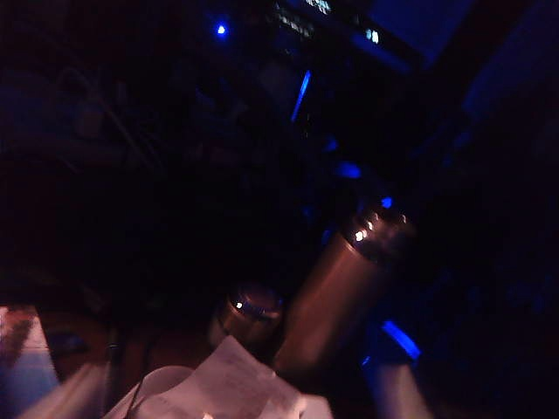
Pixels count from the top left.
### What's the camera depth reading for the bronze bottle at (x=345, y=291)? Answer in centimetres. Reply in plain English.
The distance from the camera to the bronze bottle at (x=345, y=291) is 38.4 cm.

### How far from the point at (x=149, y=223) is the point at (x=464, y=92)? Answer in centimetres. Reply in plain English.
The point at (x=464, y=92) and the point at (x=149, y=223) sit about 224.1 cm from each other.

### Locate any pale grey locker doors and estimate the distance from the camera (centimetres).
I can't spot any pale grey locker doors.

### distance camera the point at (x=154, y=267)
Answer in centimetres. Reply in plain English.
From the viewpoint of this photo, the point at (x=154, y=267) is 46.8 cm away.

